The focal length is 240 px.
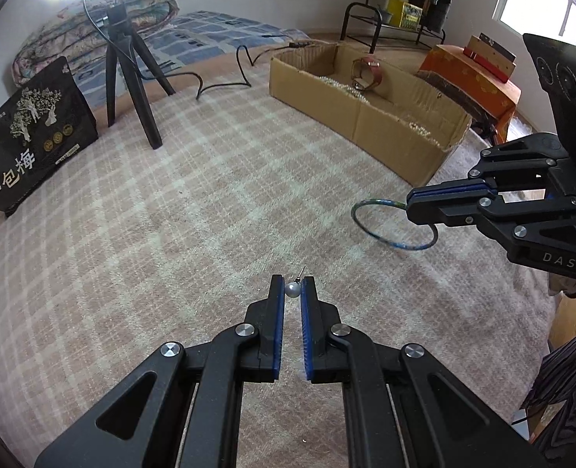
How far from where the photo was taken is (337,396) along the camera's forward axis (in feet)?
0.47

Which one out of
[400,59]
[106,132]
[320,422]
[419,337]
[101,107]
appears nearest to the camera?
[320,422]

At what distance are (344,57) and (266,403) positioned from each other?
1.584 ft

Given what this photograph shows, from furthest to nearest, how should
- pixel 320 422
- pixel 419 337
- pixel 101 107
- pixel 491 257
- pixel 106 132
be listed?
1. pixel 101 107
2. pixel 106 132
3. pixel 491 257
4. pixel 419 337
5. pixel 320 422

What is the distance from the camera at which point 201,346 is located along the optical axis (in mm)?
75

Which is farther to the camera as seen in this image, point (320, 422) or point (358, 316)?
point (358, 316)

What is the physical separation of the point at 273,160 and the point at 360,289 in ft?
0.50

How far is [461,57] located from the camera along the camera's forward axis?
0.96 m

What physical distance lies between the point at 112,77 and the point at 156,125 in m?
0.11

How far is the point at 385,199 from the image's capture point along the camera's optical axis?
226 mm

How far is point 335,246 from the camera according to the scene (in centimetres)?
20.1

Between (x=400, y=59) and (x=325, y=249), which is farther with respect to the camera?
(x=400, y=59)

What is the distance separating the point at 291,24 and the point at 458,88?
131.9 cm

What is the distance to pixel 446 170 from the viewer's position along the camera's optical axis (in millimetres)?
264

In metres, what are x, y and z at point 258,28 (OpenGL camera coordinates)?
(-0.102, 0.693, -0.588)

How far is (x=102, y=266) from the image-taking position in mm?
172

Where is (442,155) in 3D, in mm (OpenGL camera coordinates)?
(149, 74, -187)

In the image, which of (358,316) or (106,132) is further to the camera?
(106,132)

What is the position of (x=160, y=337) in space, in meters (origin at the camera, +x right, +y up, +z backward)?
(-0.097, -0.080, -0.153)

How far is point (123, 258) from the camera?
0.18m

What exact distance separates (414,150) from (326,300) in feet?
0.55

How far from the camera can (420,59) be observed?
152.5cm

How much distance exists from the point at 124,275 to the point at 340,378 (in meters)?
0.19
